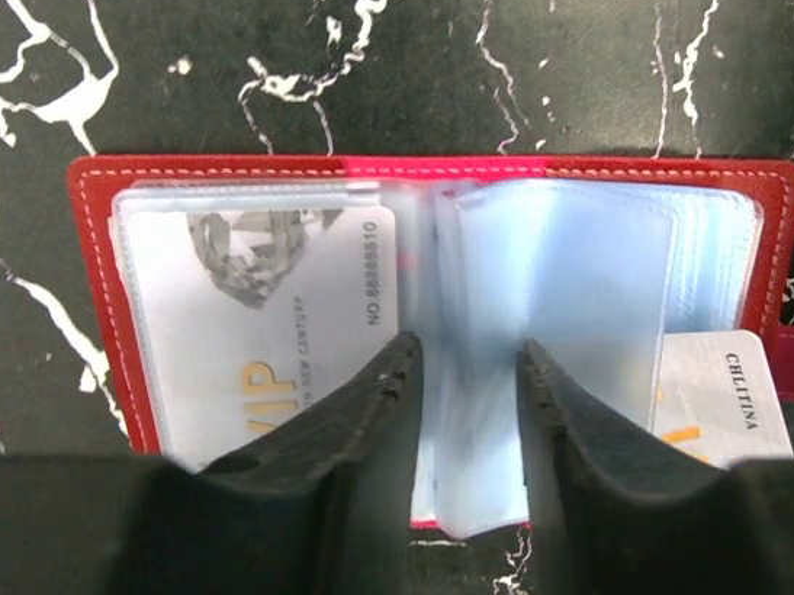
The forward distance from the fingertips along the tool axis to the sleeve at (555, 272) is 0.7 centimetres.
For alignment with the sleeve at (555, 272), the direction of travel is right.
